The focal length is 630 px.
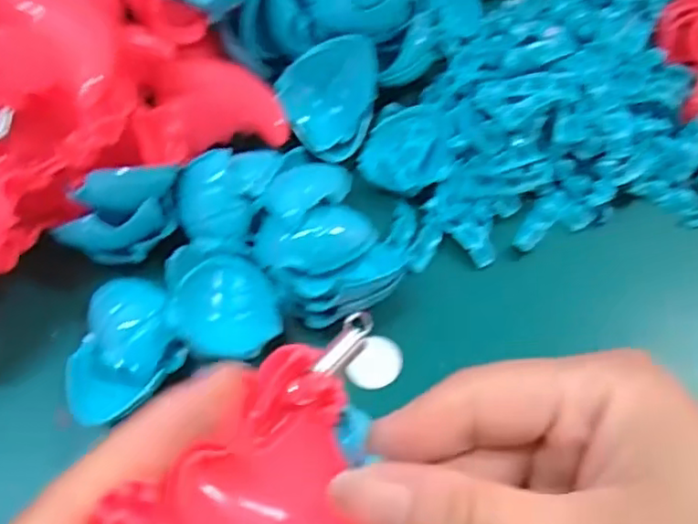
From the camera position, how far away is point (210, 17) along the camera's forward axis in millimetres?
265

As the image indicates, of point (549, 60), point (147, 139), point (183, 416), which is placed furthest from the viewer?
point (549, 60)

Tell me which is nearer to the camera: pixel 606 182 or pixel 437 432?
pixel 437 432

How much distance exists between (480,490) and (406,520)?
17 millimetres

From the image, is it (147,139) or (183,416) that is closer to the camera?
(183,416)

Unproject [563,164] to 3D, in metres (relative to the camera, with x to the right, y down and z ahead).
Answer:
(0.093, -0.043, 0.276)

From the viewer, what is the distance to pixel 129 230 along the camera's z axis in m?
0.24

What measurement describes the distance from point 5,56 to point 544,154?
0.21 meters

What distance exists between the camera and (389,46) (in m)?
0.29

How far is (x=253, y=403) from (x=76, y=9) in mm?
159

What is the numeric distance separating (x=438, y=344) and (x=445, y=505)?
15.1 cm

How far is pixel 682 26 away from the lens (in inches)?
11.36

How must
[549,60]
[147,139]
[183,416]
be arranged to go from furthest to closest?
[549,60], [147,139], [183,416]

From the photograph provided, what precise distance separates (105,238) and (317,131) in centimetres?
10.2

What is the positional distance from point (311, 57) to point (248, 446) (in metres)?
0.18

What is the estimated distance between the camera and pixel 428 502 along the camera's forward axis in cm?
13.8

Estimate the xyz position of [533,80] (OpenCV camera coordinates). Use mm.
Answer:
(78, -77, 268)

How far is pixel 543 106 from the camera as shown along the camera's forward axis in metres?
0.26

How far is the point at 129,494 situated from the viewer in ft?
0.41

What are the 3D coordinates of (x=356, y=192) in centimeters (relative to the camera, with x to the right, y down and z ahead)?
(0.3, -3.0, 27.9)

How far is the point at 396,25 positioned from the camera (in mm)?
287

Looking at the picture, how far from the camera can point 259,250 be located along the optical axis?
0.25 m

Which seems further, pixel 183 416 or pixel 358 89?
pixel 358 89
